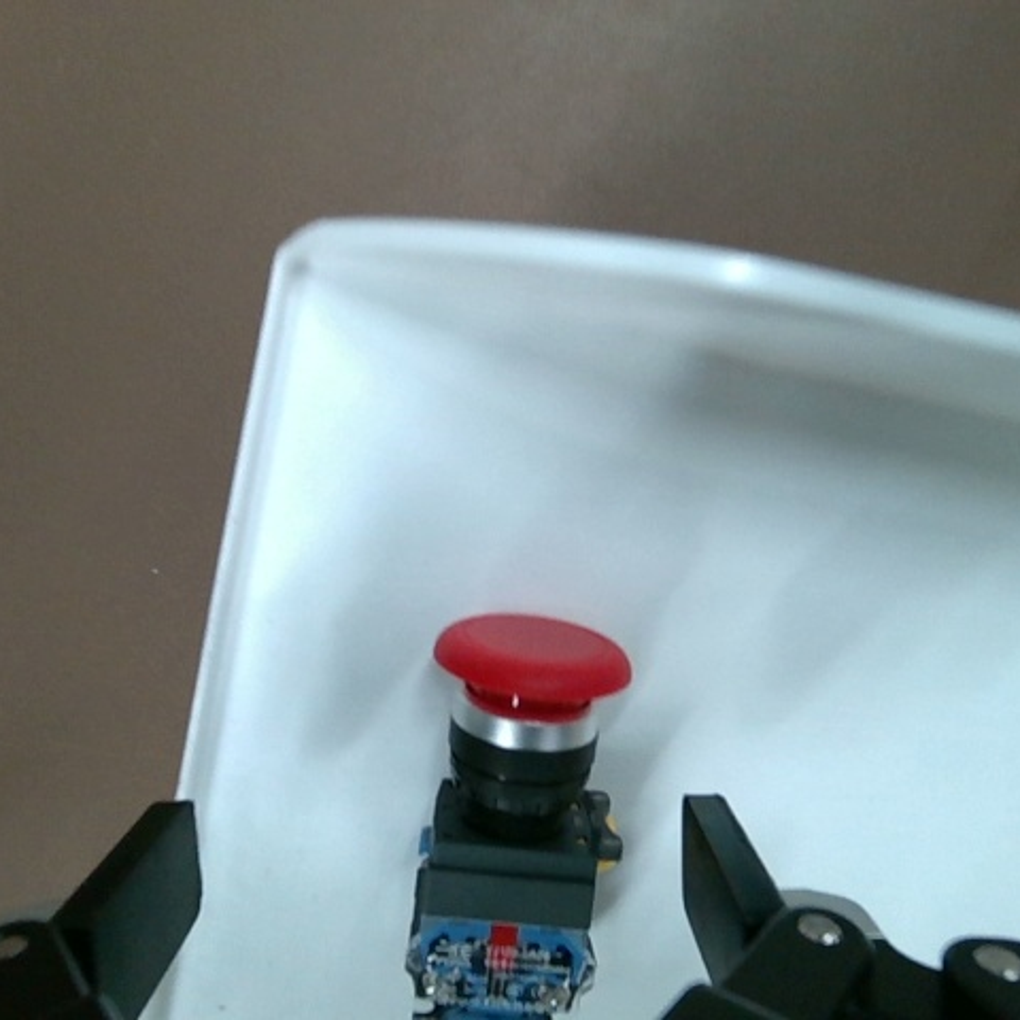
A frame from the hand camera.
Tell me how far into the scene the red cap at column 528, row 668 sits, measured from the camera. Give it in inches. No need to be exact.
It's about 8 inches away.
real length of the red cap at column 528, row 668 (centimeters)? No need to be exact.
Best guess, 5 centimeters.
